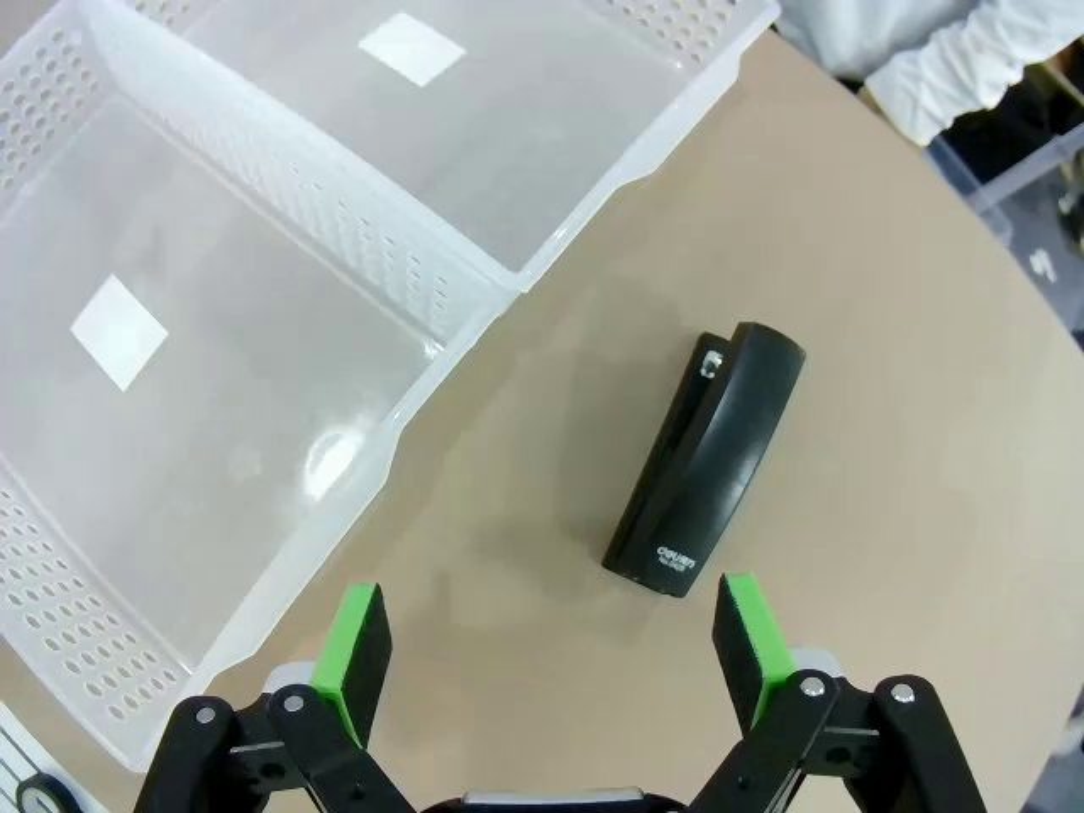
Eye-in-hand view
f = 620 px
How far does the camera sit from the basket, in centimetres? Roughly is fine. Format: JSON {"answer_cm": 19}
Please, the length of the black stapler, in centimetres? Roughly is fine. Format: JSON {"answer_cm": 11}
